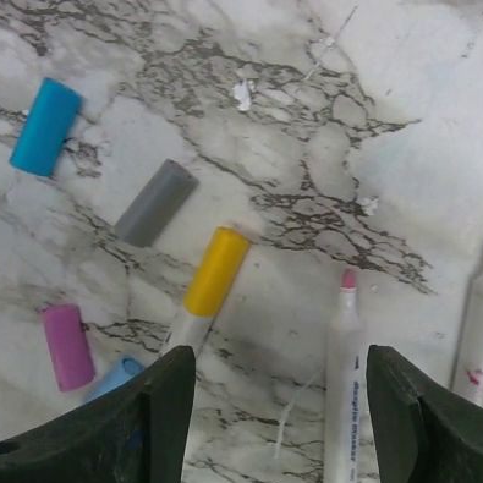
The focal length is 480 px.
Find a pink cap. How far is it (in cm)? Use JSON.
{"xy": [69, 347], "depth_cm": 17.4}
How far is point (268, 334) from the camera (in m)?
0.177
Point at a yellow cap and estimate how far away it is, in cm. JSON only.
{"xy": [225, 251], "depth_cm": 16.2}
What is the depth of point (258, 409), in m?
0.185
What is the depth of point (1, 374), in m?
0.186
